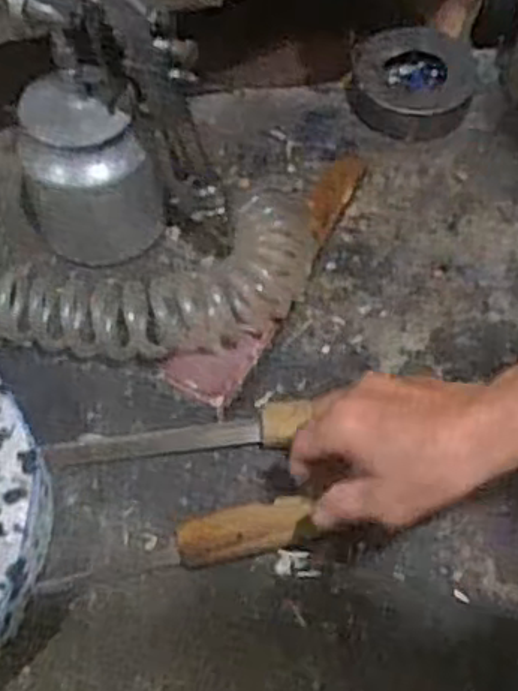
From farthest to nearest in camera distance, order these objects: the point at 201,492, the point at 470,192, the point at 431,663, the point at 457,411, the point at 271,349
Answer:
1. the point at 470,192
2. the point at 271,349
3. the point at 201,492
4. the point at 431,663
5. the point at 457,411

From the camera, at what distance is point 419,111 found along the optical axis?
77.6 centimetres

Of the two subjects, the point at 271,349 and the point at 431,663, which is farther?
the point at 271,349

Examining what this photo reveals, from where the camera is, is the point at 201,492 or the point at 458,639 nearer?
the point at 458,639

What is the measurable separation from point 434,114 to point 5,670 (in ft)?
1.829

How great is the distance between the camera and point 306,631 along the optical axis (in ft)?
1.791

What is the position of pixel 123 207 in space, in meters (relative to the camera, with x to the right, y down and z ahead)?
(-0.112, -0.113, 0.753)

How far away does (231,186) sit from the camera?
785mm

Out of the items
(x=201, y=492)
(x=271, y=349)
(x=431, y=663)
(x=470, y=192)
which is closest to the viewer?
(x=431, y=663)

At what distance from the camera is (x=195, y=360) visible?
639 millimetres

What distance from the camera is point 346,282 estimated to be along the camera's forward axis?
2.333 ft

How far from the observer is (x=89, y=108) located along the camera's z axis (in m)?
0.649

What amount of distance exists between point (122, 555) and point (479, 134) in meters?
0.492

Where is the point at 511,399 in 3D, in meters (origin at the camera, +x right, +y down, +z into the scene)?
(0.120, 0.026, 0.416)

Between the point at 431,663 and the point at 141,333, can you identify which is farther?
the point at 141,333

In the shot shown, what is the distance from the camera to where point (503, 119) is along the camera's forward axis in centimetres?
81.4

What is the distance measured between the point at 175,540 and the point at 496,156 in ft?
1.476

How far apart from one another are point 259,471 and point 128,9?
304 mm

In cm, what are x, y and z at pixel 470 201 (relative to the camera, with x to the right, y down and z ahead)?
(18.1, -12.1, 76.5)

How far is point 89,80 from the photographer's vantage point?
0.662m

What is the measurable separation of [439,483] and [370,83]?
452 mm

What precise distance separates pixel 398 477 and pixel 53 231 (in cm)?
42.9

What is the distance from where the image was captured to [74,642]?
0.549m
